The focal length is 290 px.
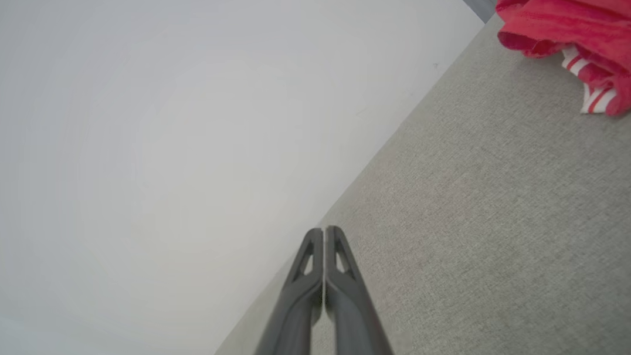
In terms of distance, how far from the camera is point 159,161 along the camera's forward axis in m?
0.569

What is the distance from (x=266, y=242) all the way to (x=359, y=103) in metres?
0.377

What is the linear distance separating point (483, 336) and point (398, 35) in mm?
501

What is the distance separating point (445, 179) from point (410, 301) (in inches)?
4.30

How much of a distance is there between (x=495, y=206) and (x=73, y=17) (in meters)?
0.606

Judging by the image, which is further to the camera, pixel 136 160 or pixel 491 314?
pixel 136 160

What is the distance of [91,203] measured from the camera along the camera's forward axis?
58.1cm

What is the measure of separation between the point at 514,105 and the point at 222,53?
446 millimetres

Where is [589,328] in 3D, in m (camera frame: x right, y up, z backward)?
(0.129, -0.071, -0.127)

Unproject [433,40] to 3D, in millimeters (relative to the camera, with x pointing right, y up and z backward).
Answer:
(215, 250, -528)

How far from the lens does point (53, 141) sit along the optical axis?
517mm

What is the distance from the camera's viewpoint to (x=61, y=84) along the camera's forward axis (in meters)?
0.475

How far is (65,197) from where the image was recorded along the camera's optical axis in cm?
57.0

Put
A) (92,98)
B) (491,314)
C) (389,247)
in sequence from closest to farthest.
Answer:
(491,314)
(389,247)
(92,98)

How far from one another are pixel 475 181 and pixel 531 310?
103 mm

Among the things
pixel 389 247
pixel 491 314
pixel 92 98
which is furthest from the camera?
pixel 92 98

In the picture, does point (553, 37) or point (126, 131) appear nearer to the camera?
point (553, 37)

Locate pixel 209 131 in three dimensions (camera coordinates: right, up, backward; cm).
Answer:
(-20.3, 8.9, -55.8)

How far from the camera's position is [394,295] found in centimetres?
23.5

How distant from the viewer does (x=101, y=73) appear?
1.567ft

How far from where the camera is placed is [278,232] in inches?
26.40

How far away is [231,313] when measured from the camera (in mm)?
770

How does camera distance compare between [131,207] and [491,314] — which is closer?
[491,314]
